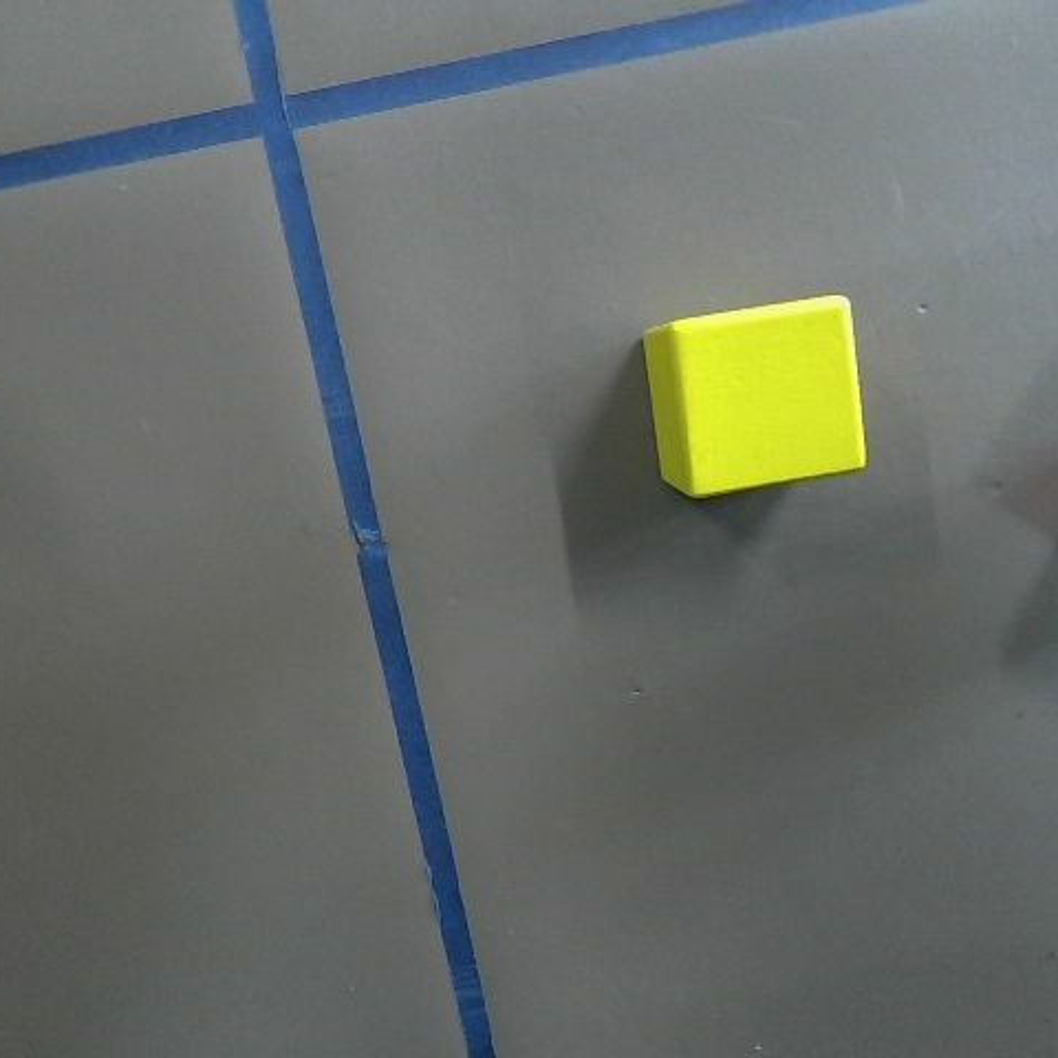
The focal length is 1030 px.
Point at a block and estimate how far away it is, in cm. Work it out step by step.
Position in the image: (754, 386)
Edge pixels: (742, 309), (770, 483)
Size in pixels = √((770 - 742)² + (483 - 309)²) = 176 px
True size ≈ 4.8 cm
Distance from the camera = focal length · true size / size in pixels = 1030 · 4.8 / 176 = 28.1 cm
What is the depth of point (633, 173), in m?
0.317
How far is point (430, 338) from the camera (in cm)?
32.3
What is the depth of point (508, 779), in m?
0.345
